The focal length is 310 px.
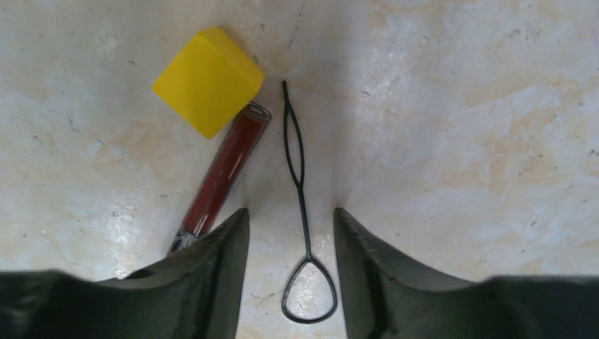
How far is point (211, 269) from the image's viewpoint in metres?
0.08

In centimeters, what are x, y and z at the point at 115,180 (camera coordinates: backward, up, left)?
(-14.2, -0.4, 8.6)

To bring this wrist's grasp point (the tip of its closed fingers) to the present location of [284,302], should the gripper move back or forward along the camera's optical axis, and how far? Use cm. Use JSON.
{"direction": "forward", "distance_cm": 3.2}

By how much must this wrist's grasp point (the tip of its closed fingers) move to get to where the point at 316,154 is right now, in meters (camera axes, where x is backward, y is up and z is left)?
(0.013, 0.028, -0.011)

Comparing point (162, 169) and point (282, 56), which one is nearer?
point (282, 56)

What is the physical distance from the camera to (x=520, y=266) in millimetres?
169

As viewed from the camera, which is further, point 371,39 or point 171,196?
point 171,196

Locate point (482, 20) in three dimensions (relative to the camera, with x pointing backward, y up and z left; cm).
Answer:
(-11.0, 5.5, -6.7)

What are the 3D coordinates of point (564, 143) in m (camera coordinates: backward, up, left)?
(-0.133, 0.013, -0.117)

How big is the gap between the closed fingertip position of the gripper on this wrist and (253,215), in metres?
0.02

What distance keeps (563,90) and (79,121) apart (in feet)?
0.66

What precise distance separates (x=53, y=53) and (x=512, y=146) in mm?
192

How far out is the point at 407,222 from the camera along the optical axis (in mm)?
154

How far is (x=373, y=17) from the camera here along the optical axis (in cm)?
11.0

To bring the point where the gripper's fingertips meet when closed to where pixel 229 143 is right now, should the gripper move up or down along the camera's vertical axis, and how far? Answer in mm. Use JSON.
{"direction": "up", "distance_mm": 32}

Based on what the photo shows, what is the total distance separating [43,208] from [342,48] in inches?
6.31

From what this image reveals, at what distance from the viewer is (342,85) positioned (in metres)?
0.12

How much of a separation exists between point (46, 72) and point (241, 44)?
0.08 metres

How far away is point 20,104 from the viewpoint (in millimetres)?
124

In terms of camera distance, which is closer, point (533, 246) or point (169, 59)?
point (169, 59)

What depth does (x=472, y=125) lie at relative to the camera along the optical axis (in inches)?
5.10

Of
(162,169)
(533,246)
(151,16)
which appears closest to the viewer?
(151,16)

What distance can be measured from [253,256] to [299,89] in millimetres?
93

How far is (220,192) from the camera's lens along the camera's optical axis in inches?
5.25

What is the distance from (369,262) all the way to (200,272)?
0.04 m

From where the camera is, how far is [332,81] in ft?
0.40

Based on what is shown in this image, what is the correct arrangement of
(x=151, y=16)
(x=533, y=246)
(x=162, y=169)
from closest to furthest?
1. (x=151, y=16)
2. (x=162, y=169)
3. (x=533, y=246)
